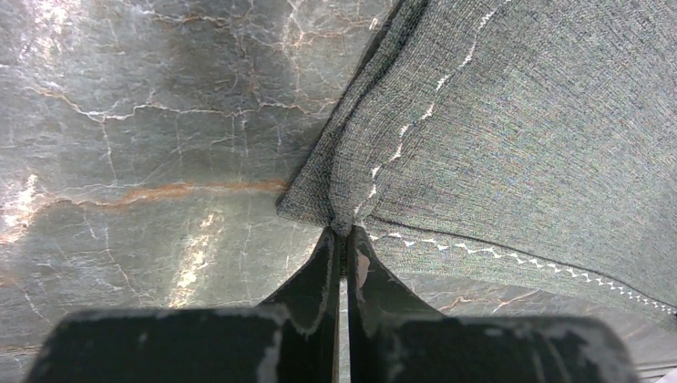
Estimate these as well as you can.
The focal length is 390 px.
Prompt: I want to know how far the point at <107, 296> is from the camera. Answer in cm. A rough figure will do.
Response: 15

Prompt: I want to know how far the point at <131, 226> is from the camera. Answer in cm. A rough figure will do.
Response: 14

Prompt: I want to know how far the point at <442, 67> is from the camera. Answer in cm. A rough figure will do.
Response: 13

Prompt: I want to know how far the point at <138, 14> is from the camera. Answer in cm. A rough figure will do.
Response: 10

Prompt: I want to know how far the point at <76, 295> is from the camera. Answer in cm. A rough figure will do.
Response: 15

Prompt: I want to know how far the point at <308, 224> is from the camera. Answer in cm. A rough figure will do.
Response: 16

